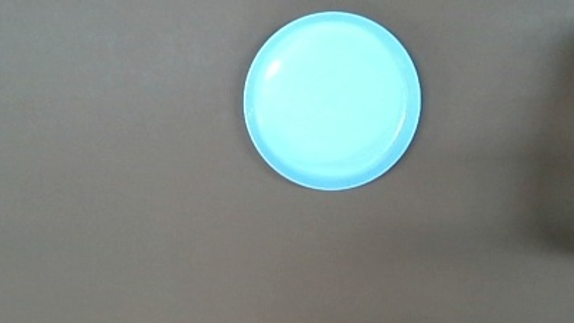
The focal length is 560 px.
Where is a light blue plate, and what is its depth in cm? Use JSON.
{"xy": [330, 94], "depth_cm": 59.4}
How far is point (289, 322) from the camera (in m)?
0.649
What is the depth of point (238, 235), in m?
0.633
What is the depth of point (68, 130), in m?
0.619
